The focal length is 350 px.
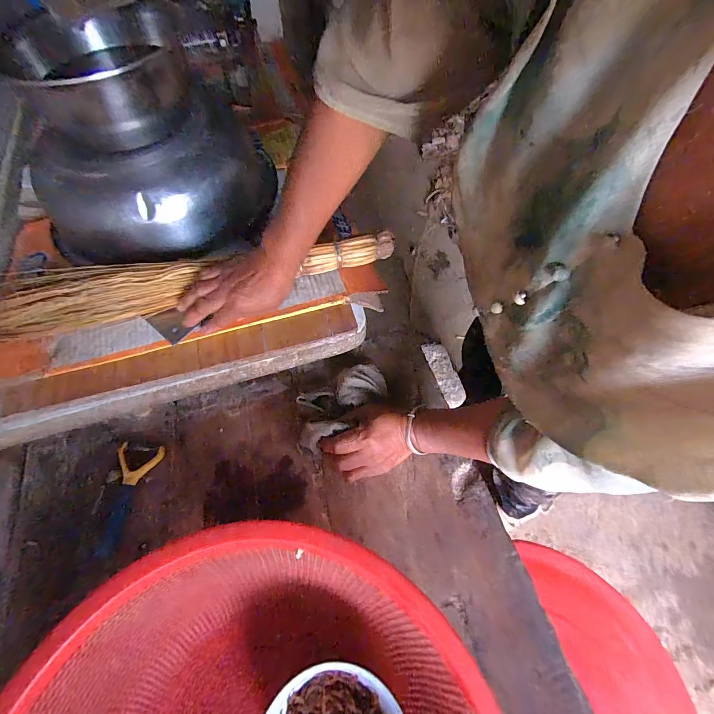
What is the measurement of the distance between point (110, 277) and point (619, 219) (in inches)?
21.22

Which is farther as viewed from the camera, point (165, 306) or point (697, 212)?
point (165, 306)

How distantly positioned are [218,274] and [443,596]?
486 mm

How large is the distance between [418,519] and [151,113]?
0.63 metres

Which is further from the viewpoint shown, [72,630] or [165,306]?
[165,306]

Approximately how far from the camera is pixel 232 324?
480 mm

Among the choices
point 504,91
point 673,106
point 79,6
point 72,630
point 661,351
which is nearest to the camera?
point 673,106

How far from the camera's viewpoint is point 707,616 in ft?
3.33

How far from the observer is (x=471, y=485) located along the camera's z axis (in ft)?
1.58

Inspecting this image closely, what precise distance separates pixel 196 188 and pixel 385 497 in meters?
0.51

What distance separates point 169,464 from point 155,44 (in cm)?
62.6

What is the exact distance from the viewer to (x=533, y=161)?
215mm

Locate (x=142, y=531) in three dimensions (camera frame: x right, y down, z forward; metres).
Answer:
(-0.278, 0.225, 0.449)

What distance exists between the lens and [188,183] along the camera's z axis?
1.597 ft

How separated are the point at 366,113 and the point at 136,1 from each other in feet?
1.43

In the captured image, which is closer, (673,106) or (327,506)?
(673,106)

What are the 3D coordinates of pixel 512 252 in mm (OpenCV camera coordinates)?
(117, -80, 268)

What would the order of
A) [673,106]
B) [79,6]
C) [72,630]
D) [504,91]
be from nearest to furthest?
[673,106]
[504,91]
[72,630]
[79,6]

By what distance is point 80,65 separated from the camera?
0.49m

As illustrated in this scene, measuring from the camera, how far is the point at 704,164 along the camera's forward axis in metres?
0.15

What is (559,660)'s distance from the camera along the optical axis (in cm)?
40.4

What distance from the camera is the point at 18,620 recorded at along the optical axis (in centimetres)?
39.0

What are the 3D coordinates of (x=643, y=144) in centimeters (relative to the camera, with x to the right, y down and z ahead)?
(12.8, -9.6, 15.9)
